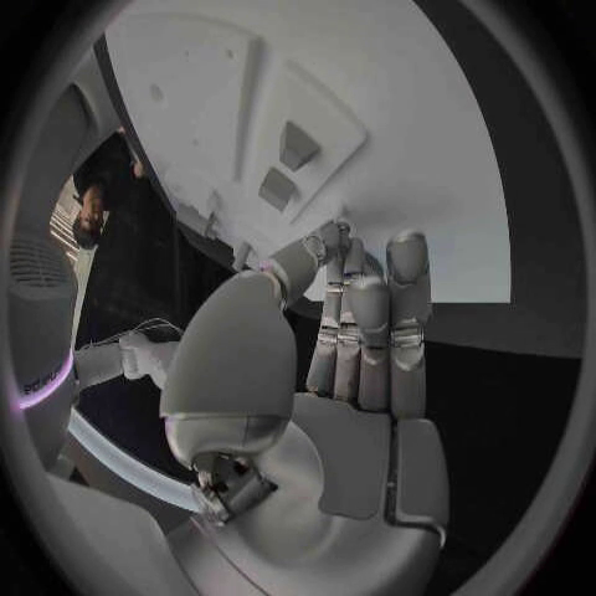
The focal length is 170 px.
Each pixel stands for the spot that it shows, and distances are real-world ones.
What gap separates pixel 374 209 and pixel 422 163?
0.047 m

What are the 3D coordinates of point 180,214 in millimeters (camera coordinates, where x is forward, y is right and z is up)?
(219, -196, 108)

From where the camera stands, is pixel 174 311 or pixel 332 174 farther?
pixel 174 311

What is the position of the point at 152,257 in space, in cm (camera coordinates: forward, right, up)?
(106.7, -125.7, 26.7)

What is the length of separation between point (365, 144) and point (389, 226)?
0.058 meters

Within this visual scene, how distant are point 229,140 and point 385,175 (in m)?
0.112

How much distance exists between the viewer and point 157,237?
3.457ft

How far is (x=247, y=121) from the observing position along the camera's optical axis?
89 millimetres

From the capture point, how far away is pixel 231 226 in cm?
25.0

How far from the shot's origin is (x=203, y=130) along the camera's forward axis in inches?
3.71

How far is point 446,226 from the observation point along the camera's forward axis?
0.085 metres

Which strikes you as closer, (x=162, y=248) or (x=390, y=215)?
(x=390, y=215)

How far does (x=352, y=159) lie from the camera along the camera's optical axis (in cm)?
8.8

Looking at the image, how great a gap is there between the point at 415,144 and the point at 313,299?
356 millimetres

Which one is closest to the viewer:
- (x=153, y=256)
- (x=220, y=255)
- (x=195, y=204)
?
(x=195, y=204)

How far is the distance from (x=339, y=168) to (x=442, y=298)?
0.156 meters

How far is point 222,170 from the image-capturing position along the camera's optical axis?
0.431 feet

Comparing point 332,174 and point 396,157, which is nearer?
point 396,157

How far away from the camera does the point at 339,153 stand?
3.15 inches

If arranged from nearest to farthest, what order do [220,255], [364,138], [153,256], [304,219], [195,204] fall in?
[364,138]
[304,219]
[195,204]
[220,255]
[153,256]

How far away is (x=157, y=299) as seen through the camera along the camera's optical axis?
3.640 ft

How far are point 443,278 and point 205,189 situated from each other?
0.896 feet

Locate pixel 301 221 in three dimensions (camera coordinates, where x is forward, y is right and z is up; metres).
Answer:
(0.165, 0.000, 0.062)
